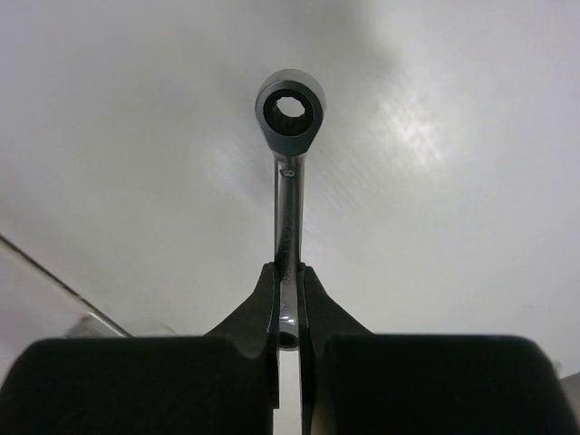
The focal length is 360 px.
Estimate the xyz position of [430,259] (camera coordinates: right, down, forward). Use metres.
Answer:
(0.109, 0.031, 0.290)

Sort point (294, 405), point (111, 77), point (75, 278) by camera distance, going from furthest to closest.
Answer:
point (294, 405)
point (75, 278)
point (111, 77)

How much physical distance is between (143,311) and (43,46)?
0.766 ft

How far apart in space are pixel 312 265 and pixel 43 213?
23.5 centimetres

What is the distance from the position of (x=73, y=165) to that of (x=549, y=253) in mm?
380

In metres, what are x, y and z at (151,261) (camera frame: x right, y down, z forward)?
(-0.129, 0.035, 0.317)

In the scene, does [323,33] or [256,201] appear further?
[256,201]

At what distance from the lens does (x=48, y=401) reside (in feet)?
0.098

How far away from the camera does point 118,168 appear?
0.276 m

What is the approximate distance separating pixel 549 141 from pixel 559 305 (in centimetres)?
14.9

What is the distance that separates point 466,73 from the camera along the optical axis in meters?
0.222

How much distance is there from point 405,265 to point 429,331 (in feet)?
0.258

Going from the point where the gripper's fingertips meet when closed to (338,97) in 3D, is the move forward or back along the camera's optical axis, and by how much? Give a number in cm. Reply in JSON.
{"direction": "forward", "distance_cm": 8.7}

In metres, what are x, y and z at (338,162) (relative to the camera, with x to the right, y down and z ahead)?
(0.030, -0.043, 0.258)

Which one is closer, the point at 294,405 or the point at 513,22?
the point at 513,22

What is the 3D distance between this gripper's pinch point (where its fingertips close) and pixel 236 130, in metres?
0.141

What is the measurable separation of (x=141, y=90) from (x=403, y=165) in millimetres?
191

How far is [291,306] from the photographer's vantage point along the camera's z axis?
0.468ft

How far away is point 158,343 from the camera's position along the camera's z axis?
0.034 meters

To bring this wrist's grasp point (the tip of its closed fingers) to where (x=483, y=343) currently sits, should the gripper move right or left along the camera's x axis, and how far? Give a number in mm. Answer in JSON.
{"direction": "right", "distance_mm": 20}

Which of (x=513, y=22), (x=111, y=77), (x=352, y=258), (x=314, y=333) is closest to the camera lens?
(x=314, y=333)

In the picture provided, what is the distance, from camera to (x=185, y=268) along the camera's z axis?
0.317 metres

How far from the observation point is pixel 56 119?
10.29 inches

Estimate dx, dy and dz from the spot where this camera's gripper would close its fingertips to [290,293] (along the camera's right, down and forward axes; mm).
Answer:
(0, 7, -5)

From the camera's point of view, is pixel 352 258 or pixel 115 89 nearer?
pixel 115 89

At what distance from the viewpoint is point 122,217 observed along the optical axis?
0.297 meters

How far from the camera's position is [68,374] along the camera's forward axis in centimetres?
3.1
